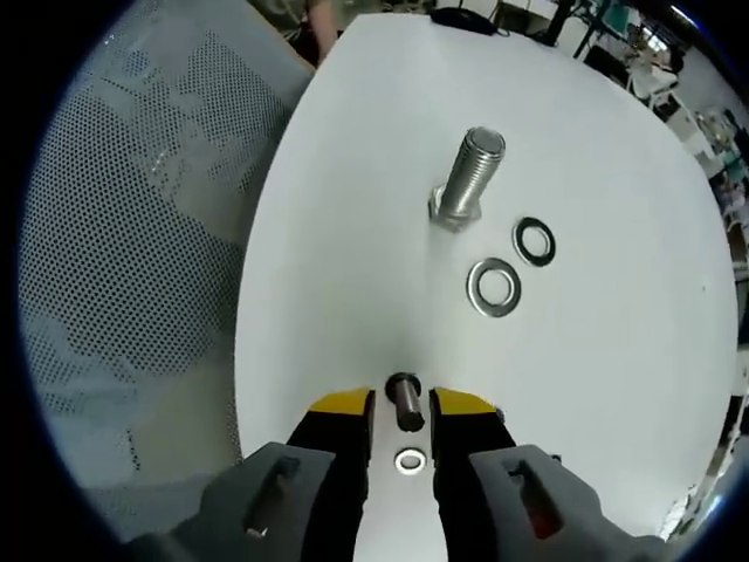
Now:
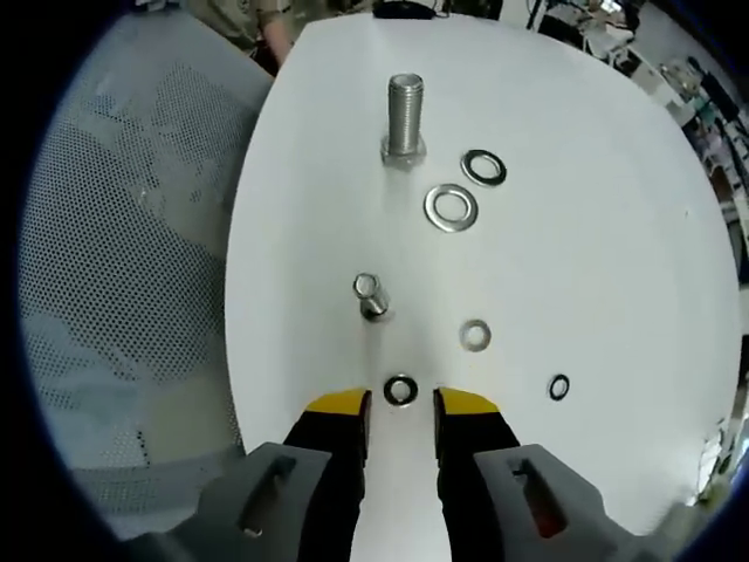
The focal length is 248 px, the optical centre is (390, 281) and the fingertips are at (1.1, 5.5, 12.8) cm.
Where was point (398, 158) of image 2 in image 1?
[448, 219]
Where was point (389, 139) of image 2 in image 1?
[442, 194]
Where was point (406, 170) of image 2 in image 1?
[454, 232]
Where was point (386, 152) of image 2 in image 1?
[436, 208]
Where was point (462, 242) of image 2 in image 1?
[497, 327]
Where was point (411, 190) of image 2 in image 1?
[455, 256]
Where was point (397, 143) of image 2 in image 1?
[451, 204]
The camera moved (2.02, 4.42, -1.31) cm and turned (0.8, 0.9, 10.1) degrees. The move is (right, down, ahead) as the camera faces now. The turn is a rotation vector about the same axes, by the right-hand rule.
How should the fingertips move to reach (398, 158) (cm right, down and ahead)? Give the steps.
In image 1: (448, 219)
Lens distortion: too large to triangulate
Depth by eye ≈ 15.8 cm
Right of the camera ≈ 0.6 cm
Down from the camera ≈ -8.6 cm
From the fingertips = (right, down, depth) - fingertips = (0.6, -8.6, 15.8) - (1.1, 5.5, 12.8) = (-0.5, -14.1, 3.0) cm
Between the fingers? no
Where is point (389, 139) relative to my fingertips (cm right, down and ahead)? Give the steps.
In image 1: (442, 194)
Lens distortion: too large to triangulate
Depth by eye ≈ 15.0 cm
Right of the camera ≈ -0.1 cm
Down from the camera ≈ -9.7 cm
From the fingertips = (right, down, depth) - fingertips = (-0.1, -9.7, 15.0) - (1.1, 5.5, 12.8) = (-1.2, -15.2, 2.2) cm
Between the fingers? no
